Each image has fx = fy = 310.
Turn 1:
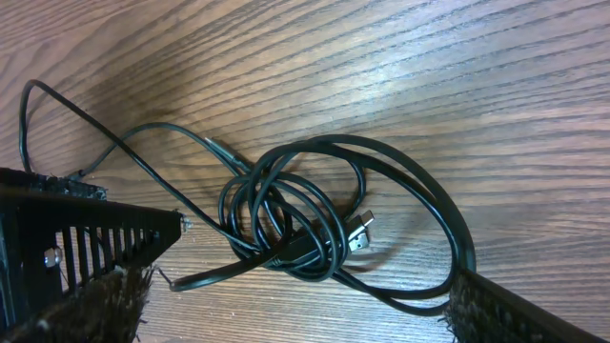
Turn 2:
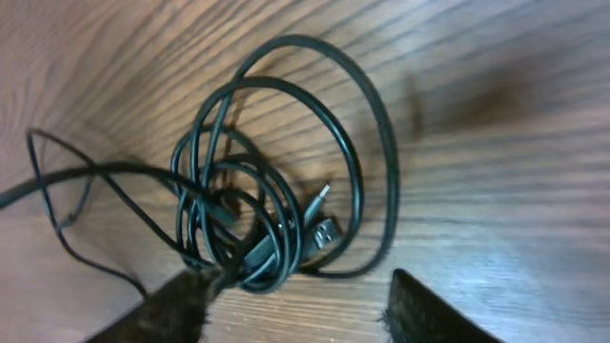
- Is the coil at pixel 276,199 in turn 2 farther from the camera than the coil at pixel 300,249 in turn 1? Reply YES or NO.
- NO
